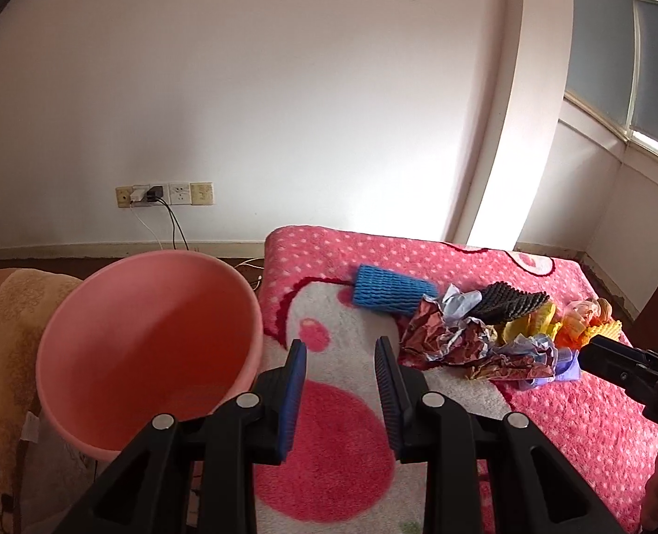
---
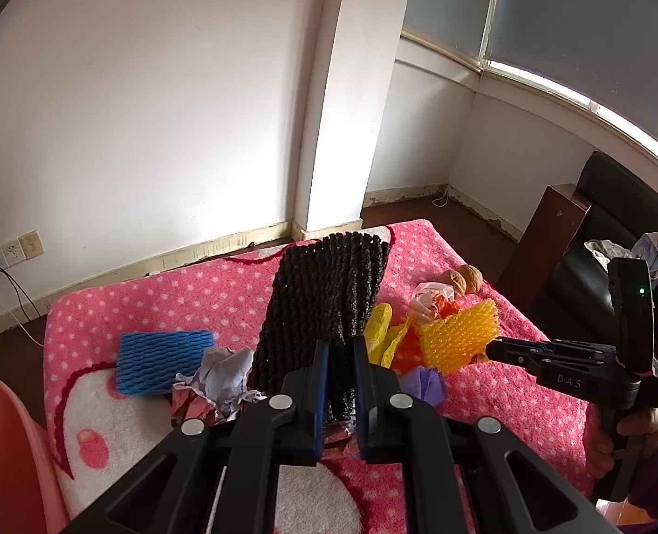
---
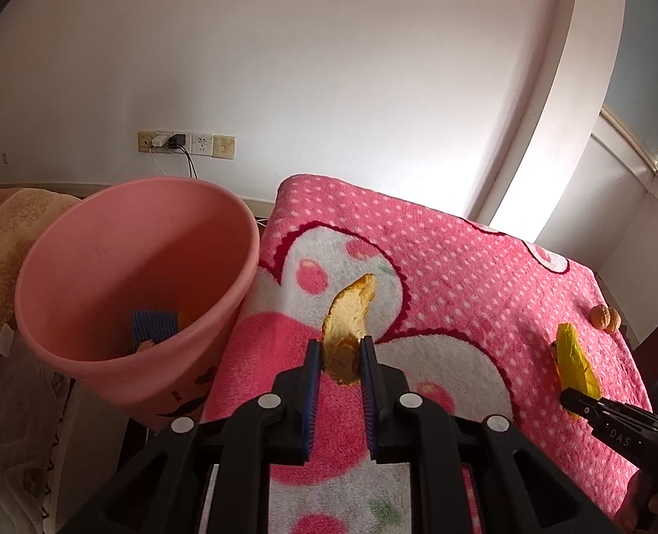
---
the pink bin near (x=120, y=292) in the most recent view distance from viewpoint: 27.4 centimeters
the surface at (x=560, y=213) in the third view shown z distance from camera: 111.7 centimeters
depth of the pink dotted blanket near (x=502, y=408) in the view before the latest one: 20.9 centimeters
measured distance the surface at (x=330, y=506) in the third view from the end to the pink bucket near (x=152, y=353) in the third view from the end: 28.0 centimeters
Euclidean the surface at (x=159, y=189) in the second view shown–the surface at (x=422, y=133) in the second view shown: 135.3 centimeters
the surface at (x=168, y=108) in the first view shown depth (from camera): 74.6 centimeters
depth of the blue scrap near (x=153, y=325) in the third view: 28.1 centimeters
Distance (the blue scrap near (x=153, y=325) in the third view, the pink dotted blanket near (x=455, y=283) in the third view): 33.2 centimeters
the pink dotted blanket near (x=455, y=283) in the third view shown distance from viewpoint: 26.6 centimeters
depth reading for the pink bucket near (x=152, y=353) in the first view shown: 29.8 centimeters
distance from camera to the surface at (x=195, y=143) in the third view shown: 90.4 centimeters
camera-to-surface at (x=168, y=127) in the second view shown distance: 67.6 centimeters
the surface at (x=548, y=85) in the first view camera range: 64.8 centimeters
